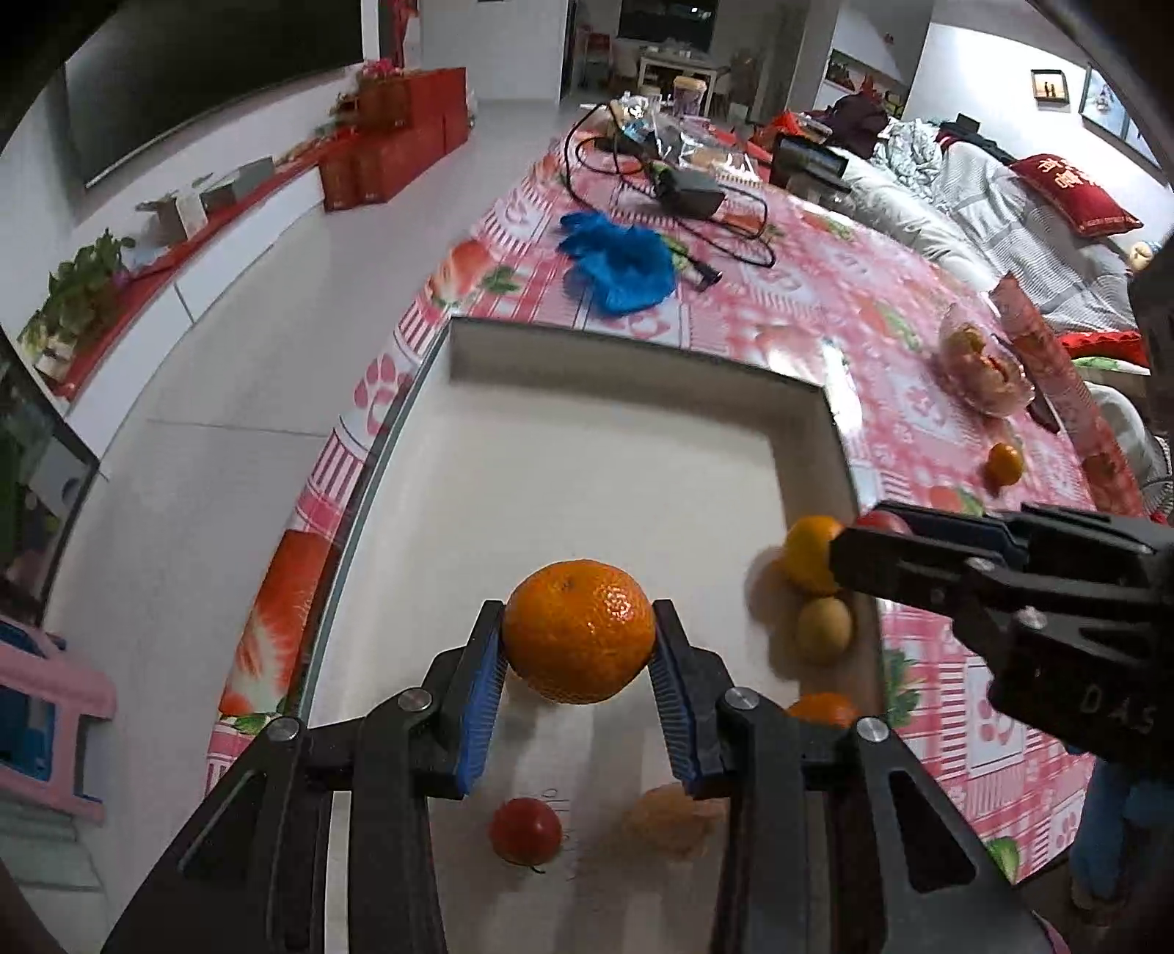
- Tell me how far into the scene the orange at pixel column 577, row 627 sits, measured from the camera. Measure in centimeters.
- Roughly 9.5cm.
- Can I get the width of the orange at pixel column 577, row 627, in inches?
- Roughly 1.4in.
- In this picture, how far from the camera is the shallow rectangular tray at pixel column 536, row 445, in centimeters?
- Roughly 21.6cm.
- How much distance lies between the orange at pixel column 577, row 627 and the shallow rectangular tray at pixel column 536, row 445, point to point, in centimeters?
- Roughly 13.4cm.
